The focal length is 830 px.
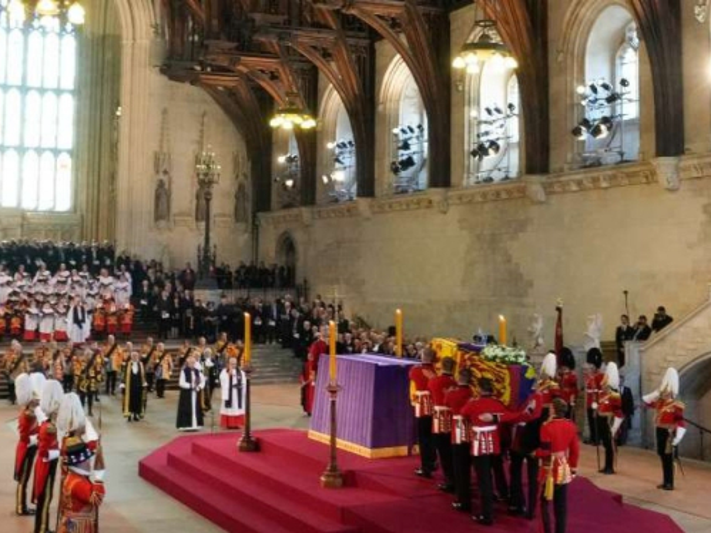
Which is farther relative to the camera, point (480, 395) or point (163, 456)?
point (163, 456)

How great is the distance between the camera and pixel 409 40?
23.2 metres

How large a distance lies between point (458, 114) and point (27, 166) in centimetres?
2132

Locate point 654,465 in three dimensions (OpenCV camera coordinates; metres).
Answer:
(4.86, 3.23, 13.45)

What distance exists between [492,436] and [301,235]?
935 inches

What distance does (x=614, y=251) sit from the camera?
59.6 feet

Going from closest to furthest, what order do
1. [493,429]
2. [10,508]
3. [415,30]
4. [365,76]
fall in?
1. [493,429]
2. [10,508]
3. [415,30]
4. [365,76]

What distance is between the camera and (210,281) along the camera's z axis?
28.8 m

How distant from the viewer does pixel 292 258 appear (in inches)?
1294

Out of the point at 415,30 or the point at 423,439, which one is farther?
the point at 415,30

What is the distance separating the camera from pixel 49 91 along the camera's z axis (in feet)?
120

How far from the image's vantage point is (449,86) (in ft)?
77.2

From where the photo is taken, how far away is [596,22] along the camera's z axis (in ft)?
63.3

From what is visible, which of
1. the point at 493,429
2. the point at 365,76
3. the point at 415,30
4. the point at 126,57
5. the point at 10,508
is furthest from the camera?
the point at 126,57

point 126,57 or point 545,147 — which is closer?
point 545,147

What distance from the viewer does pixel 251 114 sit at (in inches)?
1297

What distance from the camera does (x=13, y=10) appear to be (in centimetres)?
3525

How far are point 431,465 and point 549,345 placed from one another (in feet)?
36.5

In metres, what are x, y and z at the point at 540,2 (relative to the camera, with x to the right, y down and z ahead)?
(4.54, -6.48, 20.30)

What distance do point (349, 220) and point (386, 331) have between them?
493cm

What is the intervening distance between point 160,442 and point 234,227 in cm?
2005

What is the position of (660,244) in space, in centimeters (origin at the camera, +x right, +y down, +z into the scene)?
(630, -46, 1709)

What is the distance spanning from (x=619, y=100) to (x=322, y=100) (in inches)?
533
